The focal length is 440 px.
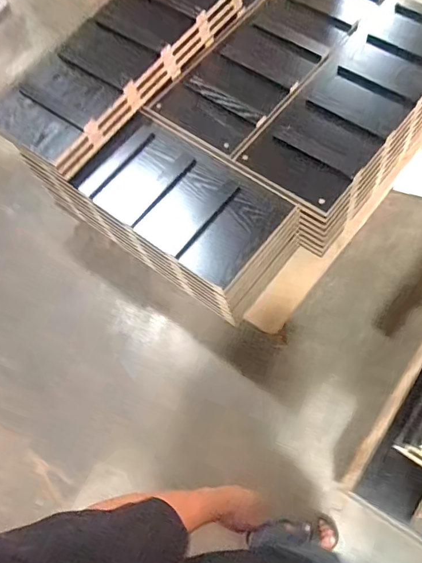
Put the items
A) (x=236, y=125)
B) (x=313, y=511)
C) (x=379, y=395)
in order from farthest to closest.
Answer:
(x=236, y=125) → (x=379, y=395) → (x=313, y=511)

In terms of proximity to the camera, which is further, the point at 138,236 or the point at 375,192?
the point at 375,192

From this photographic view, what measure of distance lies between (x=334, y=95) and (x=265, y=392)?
0.961 meters

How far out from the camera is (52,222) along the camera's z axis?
6.057 feet

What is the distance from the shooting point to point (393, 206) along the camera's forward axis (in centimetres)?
163.8

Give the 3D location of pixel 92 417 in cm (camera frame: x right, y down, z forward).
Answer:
(-39.2, 45.5, 147.1)

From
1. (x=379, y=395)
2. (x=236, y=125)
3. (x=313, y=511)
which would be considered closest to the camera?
(x=313, y=511)

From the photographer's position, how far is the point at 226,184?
53.36 inches

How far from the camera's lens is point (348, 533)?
113.9cm

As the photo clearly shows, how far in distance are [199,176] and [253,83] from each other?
2.362ft

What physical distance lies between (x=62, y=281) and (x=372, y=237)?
3.928ft

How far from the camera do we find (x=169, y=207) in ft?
4.481

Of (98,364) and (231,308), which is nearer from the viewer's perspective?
(231,308)

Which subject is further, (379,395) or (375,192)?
(375,192)

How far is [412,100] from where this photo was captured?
4.570 ft

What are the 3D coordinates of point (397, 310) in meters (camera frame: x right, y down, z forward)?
(0.639, 0.099, 1.463)

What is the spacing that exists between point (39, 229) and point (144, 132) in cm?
63.3

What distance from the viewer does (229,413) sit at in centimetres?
132.4

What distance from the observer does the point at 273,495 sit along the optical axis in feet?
4.082

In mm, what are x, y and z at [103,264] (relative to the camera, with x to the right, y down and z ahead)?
(-412, -55, 1806)

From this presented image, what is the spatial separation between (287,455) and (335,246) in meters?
0.703

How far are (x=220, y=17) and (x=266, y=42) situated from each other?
24.7 centimetres

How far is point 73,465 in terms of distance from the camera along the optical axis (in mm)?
1429
